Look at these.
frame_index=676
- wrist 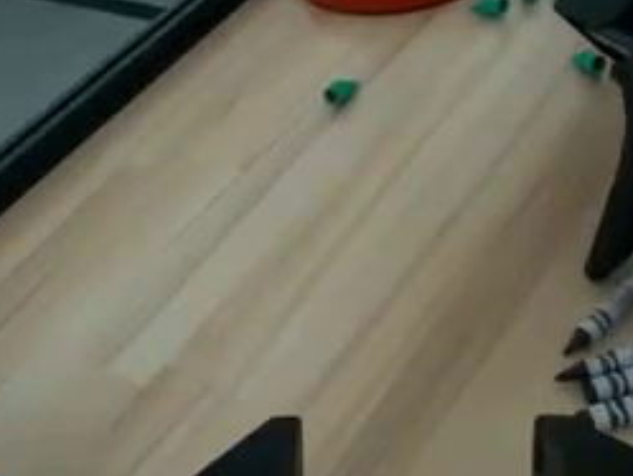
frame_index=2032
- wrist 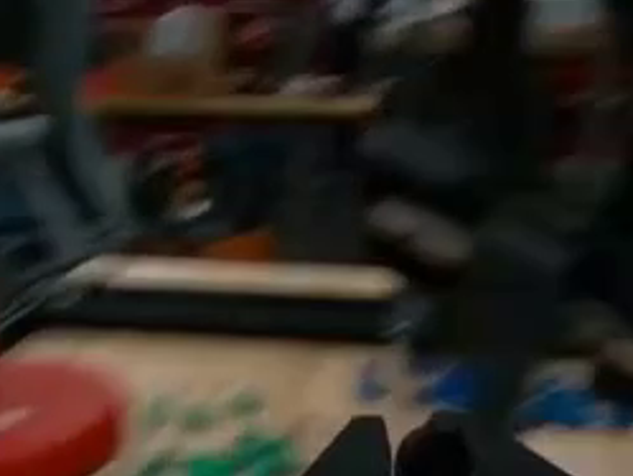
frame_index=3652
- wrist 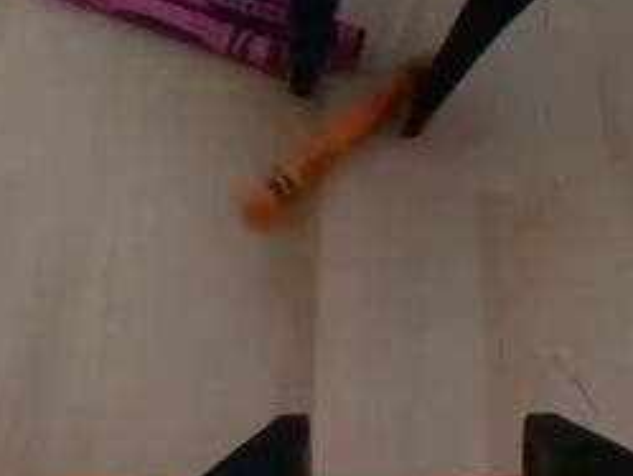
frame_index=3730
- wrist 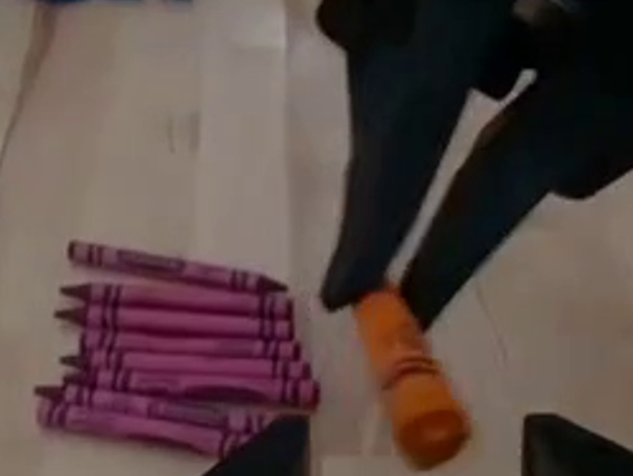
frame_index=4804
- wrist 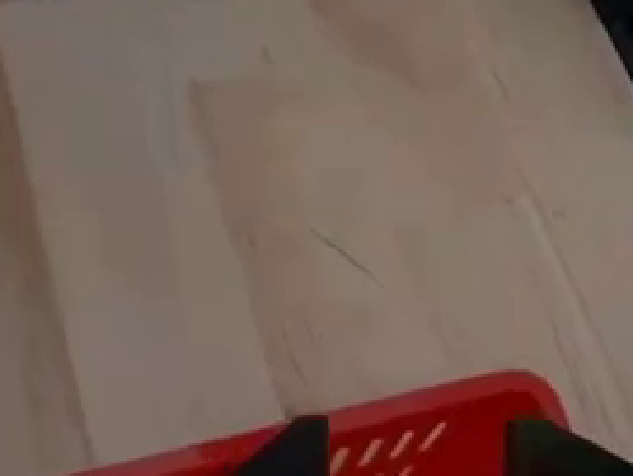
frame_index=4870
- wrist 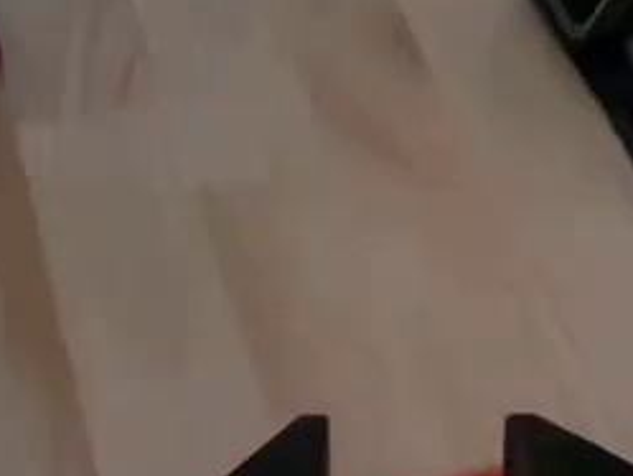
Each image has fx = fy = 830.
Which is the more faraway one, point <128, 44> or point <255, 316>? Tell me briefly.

point <128, 44>

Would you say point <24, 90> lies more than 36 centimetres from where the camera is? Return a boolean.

false

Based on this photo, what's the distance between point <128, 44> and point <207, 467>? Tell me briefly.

Around 14.5 centimetres.

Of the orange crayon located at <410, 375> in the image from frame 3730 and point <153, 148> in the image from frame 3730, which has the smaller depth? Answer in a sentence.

The orange crayon located at <410, 375> in the image from frame 3730 is nearer the lens.

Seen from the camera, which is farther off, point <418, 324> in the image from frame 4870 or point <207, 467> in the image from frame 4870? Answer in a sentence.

Point <418, 324> in the image from frame 4870 is the more distant one.

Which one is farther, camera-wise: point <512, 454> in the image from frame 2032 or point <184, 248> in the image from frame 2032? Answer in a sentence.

Point <184, 248> in the image from frame 2032 is the more distant one.

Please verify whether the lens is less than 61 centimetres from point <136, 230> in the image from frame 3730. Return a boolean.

true

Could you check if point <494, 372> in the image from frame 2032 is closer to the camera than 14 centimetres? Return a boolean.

false

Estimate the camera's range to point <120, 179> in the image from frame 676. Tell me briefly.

About 44.7 centimetres.

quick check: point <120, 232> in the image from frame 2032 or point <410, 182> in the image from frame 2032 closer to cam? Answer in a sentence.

That's point <410, 182> in the image from frame 2032.

